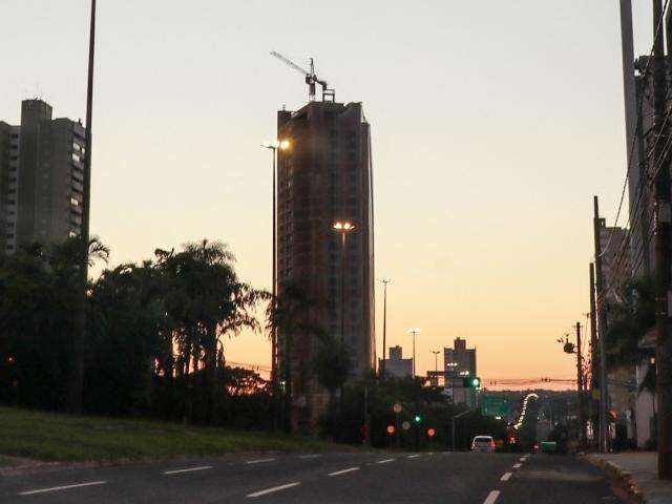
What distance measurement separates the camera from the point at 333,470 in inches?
846

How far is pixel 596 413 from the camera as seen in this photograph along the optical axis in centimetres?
6875

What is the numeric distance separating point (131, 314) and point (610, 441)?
2563 centimetres

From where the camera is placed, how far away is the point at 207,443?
108ft

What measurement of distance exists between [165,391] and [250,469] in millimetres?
35245

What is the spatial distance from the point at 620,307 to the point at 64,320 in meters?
25.9

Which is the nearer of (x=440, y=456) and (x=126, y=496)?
(x=126, y=496)

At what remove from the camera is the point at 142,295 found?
2148 inches

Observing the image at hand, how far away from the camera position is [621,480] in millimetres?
21625

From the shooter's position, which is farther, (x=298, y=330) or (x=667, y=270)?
(x=298, y=330)

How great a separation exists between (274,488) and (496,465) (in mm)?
10051

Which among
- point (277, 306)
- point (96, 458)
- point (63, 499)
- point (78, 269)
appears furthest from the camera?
point (277, 306)

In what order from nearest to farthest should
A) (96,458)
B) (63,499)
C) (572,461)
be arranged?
(63,499), (96,458), (572,461)

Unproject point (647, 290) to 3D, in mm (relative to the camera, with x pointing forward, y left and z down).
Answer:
(46906, -14075, 1733)

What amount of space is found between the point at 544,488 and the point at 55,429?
15396 millimetres

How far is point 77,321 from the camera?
41.2 metres

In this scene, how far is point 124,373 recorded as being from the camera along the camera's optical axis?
50500 millimetres

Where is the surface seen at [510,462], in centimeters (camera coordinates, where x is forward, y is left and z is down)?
(2741, -462, 556)

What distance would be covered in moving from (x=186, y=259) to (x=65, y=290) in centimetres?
1103

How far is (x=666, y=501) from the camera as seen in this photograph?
46.9 feet

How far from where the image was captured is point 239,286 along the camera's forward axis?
58.3 meters

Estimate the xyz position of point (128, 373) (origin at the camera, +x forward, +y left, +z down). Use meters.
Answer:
(50.69, 10.13, 5.92)

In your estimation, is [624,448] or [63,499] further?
[624,448]
